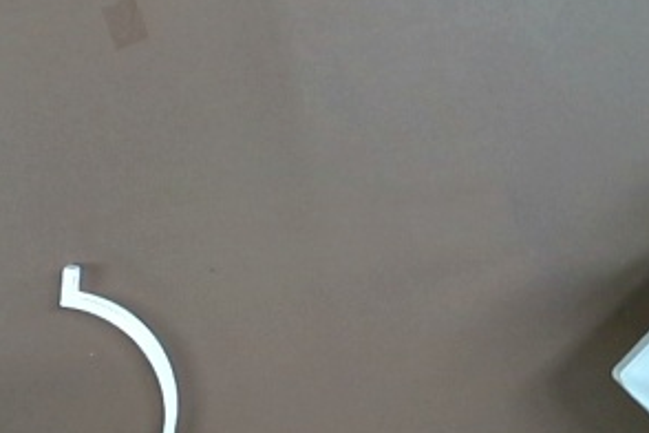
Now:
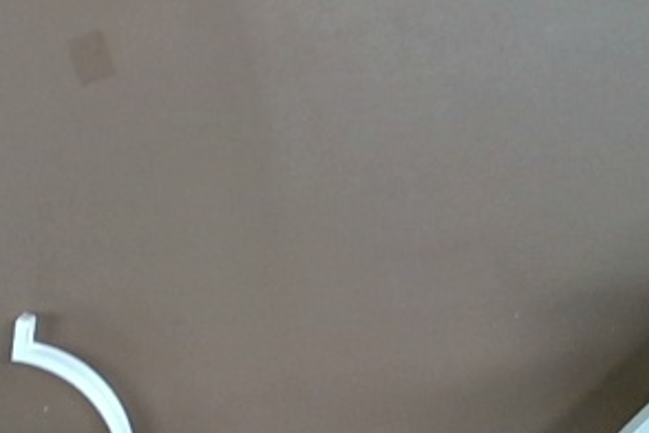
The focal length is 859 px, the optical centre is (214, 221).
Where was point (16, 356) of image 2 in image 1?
[64, 304]
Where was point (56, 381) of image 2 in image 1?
[102, 325]
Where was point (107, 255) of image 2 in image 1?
[145, 205]
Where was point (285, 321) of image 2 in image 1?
[314, 262]
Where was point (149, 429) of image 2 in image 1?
[189, 369]
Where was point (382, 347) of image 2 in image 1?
[406, 284]
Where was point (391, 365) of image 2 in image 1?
[415, 301]
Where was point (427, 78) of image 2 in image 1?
[438, 30]
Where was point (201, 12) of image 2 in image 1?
out of view
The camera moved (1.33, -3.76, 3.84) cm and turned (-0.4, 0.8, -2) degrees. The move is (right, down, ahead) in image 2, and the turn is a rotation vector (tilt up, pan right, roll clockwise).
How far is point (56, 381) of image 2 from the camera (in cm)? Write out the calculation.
In image 1: (102, 325)
Lens distortion: small
With the camera's turn undone = (102, 325) rotated by (0.4, -0.8, 2) degrees = (86, 315)
Parallax in y = 315 − 381 = -66 px
Pixels from centre = 315 − 221 = 94 px
Depth = (focal length × move down − pixels from centre × move ahead) / parallax = (859 × (-3.76) − 94 × 3.84) / (-66) = (-3229.84 − 360.96) / (-66) = -3590.8 / (-66) = 54.4 cm
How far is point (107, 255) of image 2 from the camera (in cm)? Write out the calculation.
In image 1: (145, 205)
Lens distortion: small
With the camera's turn undone = (145, 205) rotated by (0.4, -0.8, 2) degrees = (134, 196)
Parallax in y = 196 − 255 = -59 px
Pixels from centre = 196 − 221 = -25 px
Depth = (focal length × move down − pixels from centre × move ahead) / parallax = (859 × (-3.76) − (-25) × 3.84) / (-59) = (-3229.84 − (-96)) / (-59) = -3133.84 / (-59) = 53.1 cm
